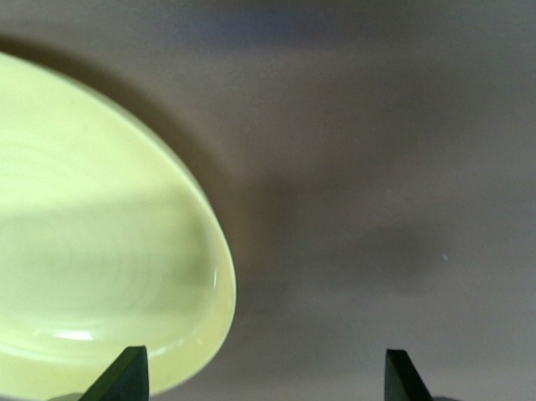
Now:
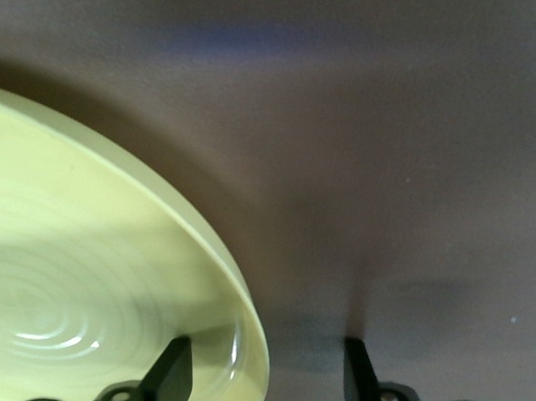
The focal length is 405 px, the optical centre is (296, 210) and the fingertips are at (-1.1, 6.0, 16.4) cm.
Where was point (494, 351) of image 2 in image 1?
[434, 286]
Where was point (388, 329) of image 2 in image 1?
[350, 269]
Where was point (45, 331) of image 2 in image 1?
[55, 275]
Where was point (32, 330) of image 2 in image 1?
[45, 273]
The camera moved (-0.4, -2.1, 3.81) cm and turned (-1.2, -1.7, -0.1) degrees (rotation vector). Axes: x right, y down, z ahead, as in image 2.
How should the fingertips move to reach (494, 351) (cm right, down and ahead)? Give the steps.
In image 1: (434, 286)
Lens distortion: small
Corrected for the turn = (434, 286) rotated by (1.2, 1.7, 0.1) degrees = (447, 278)
Shift in y = 278 − 351 = -73 px
Pixels from centre = 278 − 210 = 68 px
Depth = (focal length × move down − pixels from centre × move ahead) / shift = (405 × (-2.1) − 68 × 3.81) / (-73) = (-850.5 − 259.08) / (-73) = -1109.58 / (-73) = 15.2 cm
Right of the camera = (x − centre x) × depth / focal length = (494 − 296) × 15.2 / 405 = 7.4 cm
Down from the camera = (y − centre y) × depth / focal length = (351 − 210) × 15.2 / 405 = 5.3 cm
Offset = (right, down, depth) − fingertips = (7.4, 5.3, 15.2) − (-1.1, 6.0, 16.4) = (8.5, -0.7, -1.2) cm
Between the fingers? no
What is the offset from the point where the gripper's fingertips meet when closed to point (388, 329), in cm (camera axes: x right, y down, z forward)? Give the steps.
In image 1: (350, 269)
Lens distortion: small
Corrected for the turn = (350, 269) rotated by (1.2, 1.7, 0.1) degrees = (362, 261)
Shift in y = 261 − 329 = -68 px
Pixels from centre = 261 − 210 = 51 px
Depth = (focal length × move down − pixels from centre × move ahead) / shift = (405 × (-2.1) − 51 × 3.81) / (-68) = (-850.5 − 194.31) / (-68) = -1044.81 / (-68) = 15.4 cm
Right of the camera = (x − centre x) × depth / focal length = (388 − 296) × 15.4 / 405 = 3.5 cm
Down from the camera = (y − centre y) × depth / focal length = (329 − 210) × 15.4 / 405 = 4.5 cm
Offset = (right, down, depth) − fingertips = (3.5, 4.5, 15.4) − (-1.1, 6.0, 16.4) = (4.6, -1.5, -1.0) cm
Between the fingers? maybe
